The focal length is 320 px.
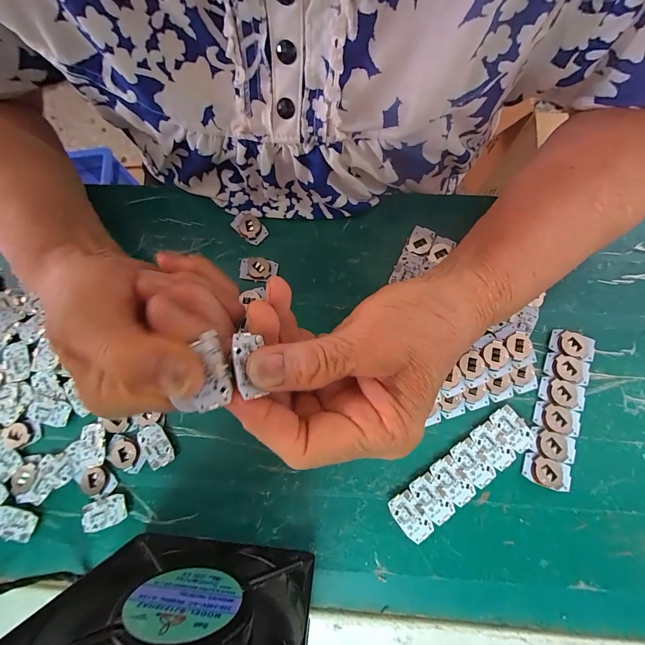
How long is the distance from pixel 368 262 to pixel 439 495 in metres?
0.173

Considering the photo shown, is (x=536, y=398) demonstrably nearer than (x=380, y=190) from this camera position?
Yes

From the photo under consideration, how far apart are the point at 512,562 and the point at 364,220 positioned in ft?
0.851

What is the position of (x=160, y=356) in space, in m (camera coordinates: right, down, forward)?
(-0.067, 0.014, 0.132)

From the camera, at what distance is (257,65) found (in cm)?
19.4

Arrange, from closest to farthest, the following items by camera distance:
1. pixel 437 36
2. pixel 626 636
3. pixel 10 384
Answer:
pixel 437 36, pixel 626 636, pixel 10 384

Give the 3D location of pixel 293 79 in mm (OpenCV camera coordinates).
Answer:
(-18, -148, 196)

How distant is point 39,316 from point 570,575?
16.29 inches

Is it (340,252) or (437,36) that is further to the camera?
(340,252)

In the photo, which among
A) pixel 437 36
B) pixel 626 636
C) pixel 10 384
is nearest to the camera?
pixel 437 36

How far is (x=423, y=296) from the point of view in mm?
151

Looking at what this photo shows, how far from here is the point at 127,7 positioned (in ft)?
0.555

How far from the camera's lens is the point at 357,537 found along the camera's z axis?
212 millimetres

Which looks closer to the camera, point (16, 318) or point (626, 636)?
point (626, 636)

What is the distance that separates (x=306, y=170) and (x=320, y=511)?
0.240 m

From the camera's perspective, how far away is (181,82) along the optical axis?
0.652 ft

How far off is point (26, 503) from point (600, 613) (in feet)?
1.241

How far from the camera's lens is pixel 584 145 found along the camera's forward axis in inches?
8.02

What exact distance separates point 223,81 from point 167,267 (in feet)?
0.412

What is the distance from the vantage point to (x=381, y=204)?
0.869 ft

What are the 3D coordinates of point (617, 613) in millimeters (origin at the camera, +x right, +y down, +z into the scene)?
(182, 179, 198)

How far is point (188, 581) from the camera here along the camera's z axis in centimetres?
16.9

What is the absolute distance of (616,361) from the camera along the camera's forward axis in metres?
0.231
